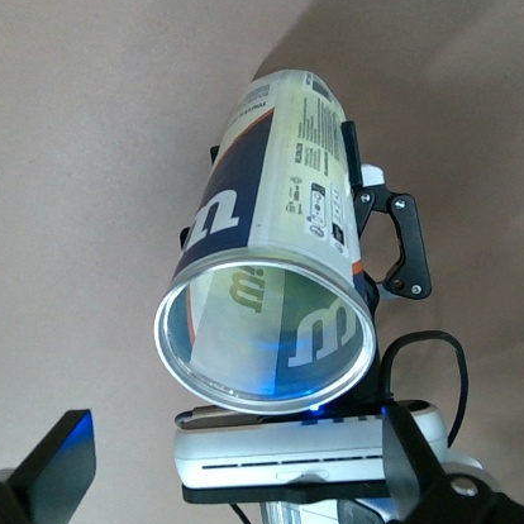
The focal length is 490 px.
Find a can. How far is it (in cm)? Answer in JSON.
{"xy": [266, 330], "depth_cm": 20.6}
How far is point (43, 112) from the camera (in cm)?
34.8
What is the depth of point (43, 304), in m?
0.47
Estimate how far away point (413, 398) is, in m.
0.51
